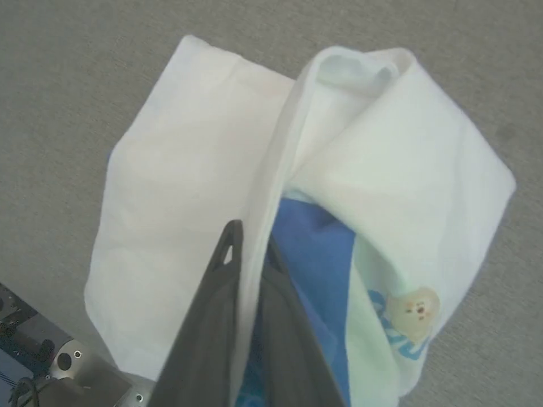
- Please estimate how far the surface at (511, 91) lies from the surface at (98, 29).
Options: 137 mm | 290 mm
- 290 mm
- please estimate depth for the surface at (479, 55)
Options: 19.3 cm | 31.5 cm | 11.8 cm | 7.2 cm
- 19.3 cm
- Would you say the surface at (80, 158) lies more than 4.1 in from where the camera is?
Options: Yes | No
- Yes
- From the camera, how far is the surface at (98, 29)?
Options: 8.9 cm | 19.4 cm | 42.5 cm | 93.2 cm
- 19.4 cm
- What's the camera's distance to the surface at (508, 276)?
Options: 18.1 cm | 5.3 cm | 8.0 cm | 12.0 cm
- 18.1 cm
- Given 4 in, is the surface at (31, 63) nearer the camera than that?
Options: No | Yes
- No
